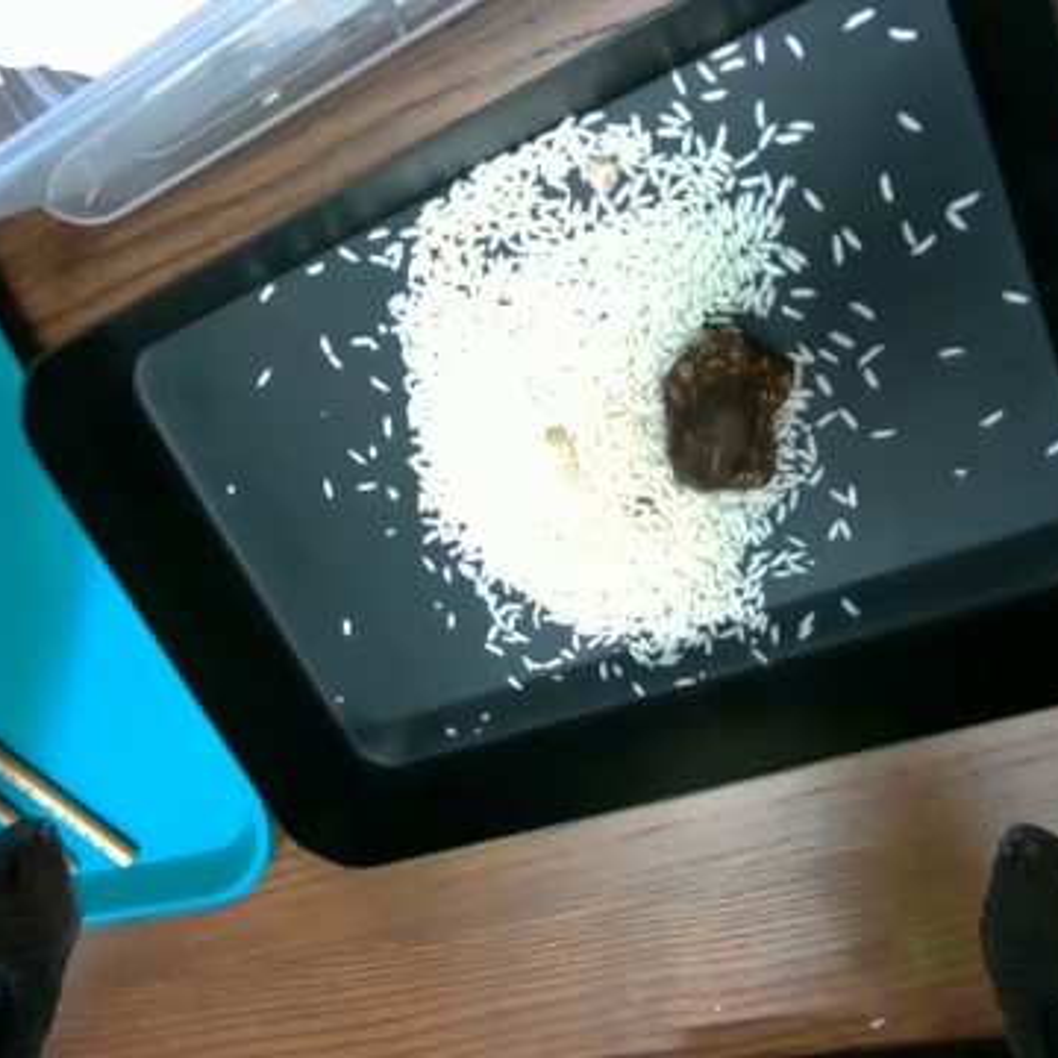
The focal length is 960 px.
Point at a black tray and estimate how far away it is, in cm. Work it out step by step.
Position in the image: (1006, 601)
Opposite edges: (510, 97), (690, 788)
Size in pixels = √((690 − 510)² + (788 − 97)²) = 714 px
Actual size ≈ 19.9 cm
Depth = focal length × actual size / size in pixels = 960 × 19.9 / 714 = 26.8 cm
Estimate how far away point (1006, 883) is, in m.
0.09
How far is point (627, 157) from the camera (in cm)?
24.0
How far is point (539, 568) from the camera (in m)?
0.29
